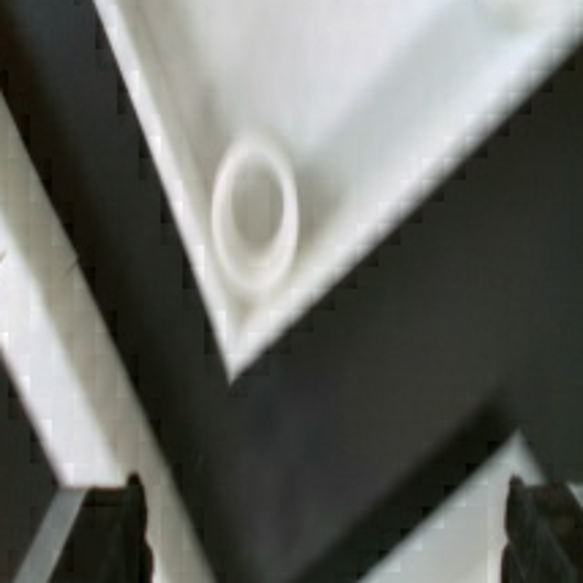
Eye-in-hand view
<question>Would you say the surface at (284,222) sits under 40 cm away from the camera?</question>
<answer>yep</answer>
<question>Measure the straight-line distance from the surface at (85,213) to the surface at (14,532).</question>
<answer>10.0 cm</answer>
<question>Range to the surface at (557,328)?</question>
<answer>19.7 cm</answer>
